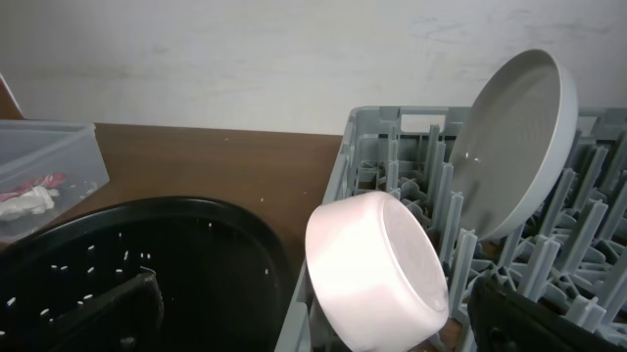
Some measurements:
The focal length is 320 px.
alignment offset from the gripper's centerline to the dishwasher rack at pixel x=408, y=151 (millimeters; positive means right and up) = +145, -96
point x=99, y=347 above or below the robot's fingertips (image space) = below
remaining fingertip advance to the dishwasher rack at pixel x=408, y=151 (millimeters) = 384
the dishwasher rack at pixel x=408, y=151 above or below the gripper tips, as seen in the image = above
